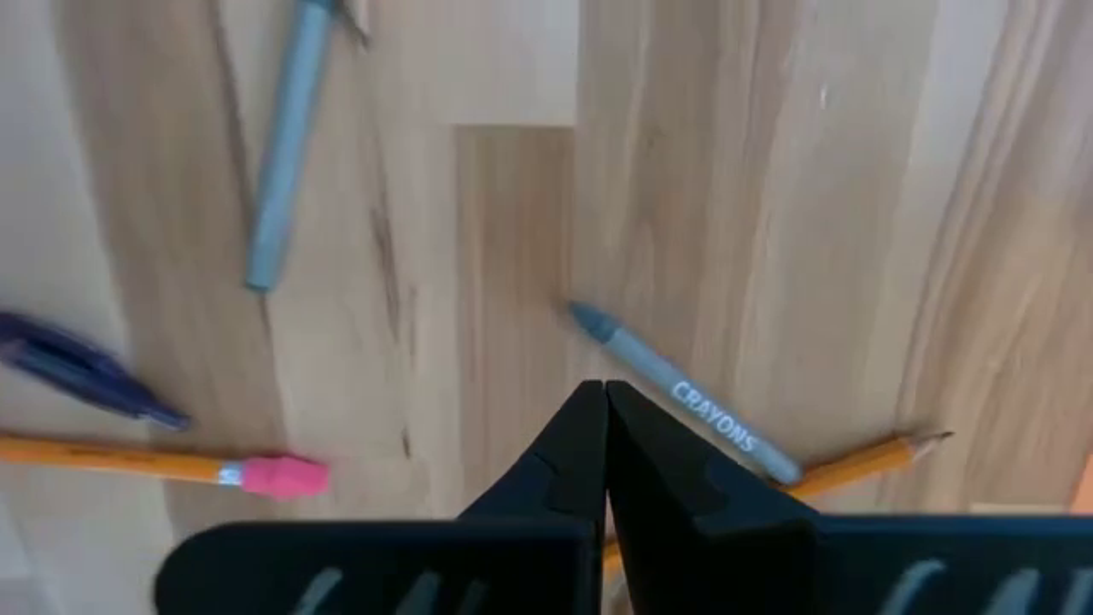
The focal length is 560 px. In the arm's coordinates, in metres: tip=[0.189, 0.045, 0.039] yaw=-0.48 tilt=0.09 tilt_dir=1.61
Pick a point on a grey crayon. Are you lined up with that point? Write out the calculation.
Grey crayon: at (598, 323)
Going straight down, the gripper lands at: (604, 327)
Offset right in the image ≈ -0.003 m
Offset up in the image ≈ 0.001 m
Image right, in the arm's axes = (cos(yaw), sin(yaw)) = (cos(-0.48), sin(-0.48)) = (0.887, -0.462)
Image up, in the arm's axes = (-sin(yaw), cos(yaw)) = (0.462, 0.887)
Move = offset right · image right + offset up · image up = -0.003 · (0.887, -0.462) + 0.001 · (0.462, 0.887) = (-0.002, 0.002) m
Target = tip + move = (0.189, 0.045) + (-0.002, 0.002) = (0.187, 0.047) m
Length of the move = √((-0.002)² + 0.002²) = 0.003 m
Lined up (within 0.02 m)? 0.003 < 0.02, so yes
